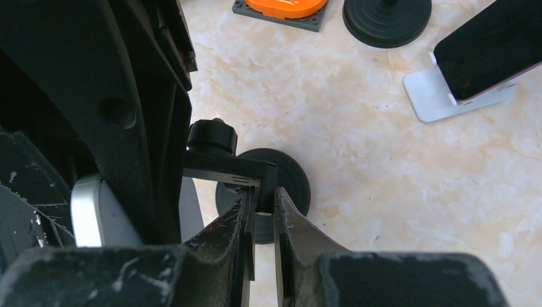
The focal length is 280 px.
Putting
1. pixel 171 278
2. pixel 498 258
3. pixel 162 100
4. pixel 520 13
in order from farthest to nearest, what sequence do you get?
pixel 498 258 > pixel 520 13 > pixel 162 100 > pixel 171 278

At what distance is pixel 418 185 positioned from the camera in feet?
1.053

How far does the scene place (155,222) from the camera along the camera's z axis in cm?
9.4

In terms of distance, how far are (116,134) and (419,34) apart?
0.401 metres

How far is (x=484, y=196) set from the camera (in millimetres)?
310

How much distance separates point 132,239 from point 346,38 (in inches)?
14.53

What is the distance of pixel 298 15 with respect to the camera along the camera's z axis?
374mm

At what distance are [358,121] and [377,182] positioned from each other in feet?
0.256

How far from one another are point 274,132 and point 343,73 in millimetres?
119

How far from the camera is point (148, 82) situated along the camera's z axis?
0.103 m

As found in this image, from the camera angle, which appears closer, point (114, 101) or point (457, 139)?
point (114, 101)

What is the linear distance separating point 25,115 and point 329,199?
0.971 feet

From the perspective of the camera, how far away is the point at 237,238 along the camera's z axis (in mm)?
84

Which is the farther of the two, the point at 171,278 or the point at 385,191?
the point at 385,191

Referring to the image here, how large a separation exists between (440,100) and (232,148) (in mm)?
291

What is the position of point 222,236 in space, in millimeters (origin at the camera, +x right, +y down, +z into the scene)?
(-15, 25, 83)

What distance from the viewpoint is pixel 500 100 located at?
12.90 inches

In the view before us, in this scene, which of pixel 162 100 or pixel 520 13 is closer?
pixel 162 100

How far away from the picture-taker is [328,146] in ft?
1.128

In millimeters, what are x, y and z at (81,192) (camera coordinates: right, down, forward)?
(-52, 11, 76)

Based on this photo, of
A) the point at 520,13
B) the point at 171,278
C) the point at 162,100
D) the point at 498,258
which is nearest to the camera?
the point at 171,278

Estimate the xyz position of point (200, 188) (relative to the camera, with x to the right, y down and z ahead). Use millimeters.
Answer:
(-88, 43, 349)

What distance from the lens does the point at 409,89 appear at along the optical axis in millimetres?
342
